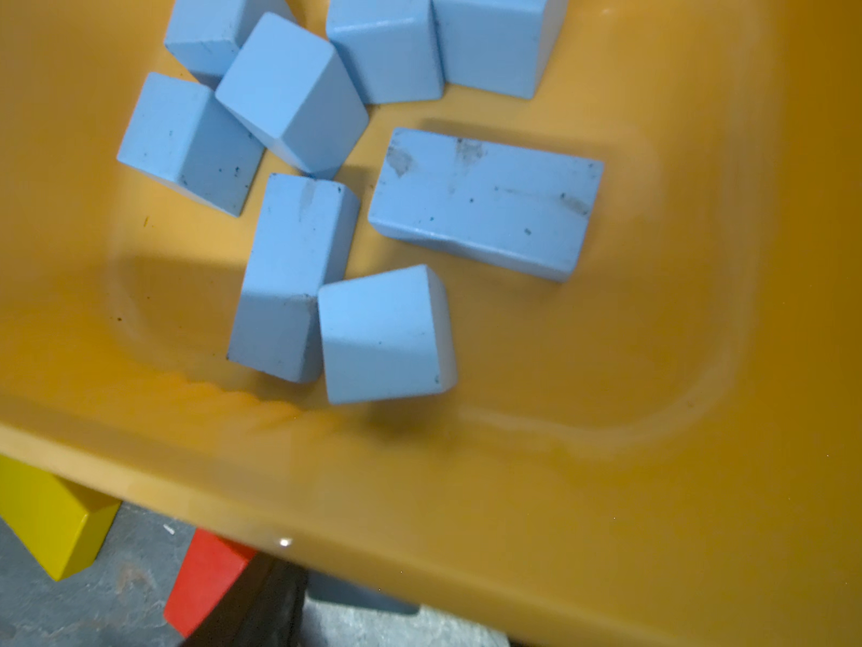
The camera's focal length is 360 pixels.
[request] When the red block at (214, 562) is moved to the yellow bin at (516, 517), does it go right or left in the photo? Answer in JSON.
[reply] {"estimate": "right"}
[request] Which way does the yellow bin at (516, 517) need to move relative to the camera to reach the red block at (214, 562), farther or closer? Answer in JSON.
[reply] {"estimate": "farther"}
